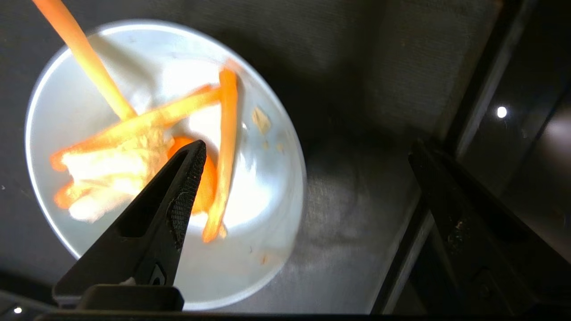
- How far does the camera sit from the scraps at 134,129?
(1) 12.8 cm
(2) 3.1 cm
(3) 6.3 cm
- 1
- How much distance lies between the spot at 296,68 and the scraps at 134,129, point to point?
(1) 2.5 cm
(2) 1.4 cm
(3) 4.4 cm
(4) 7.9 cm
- 4
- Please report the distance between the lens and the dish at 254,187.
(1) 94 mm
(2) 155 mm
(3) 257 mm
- 2
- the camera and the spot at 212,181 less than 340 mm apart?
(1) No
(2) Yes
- 2
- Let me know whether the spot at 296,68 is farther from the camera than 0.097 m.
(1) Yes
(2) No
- 1
